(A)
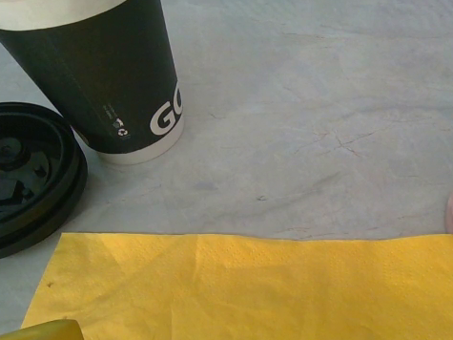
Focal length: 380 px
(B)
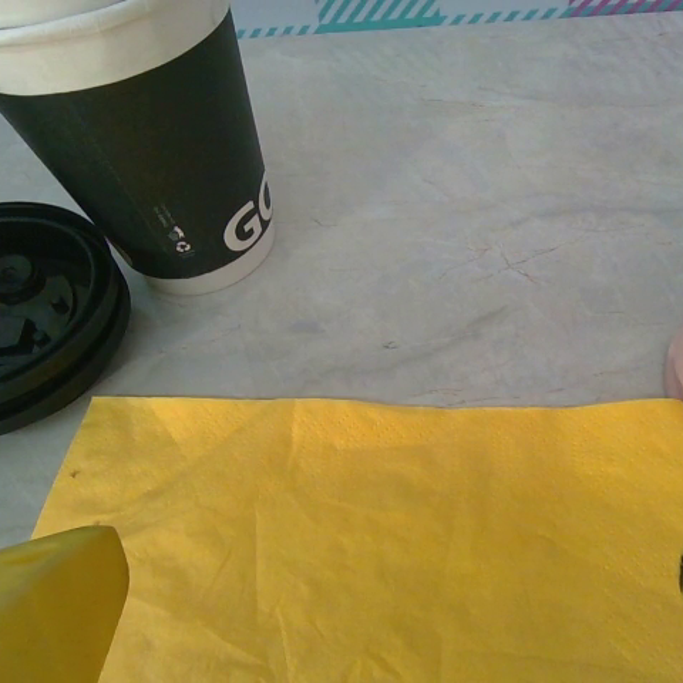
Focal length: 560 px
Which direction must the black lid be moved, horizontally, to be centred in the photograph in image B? right
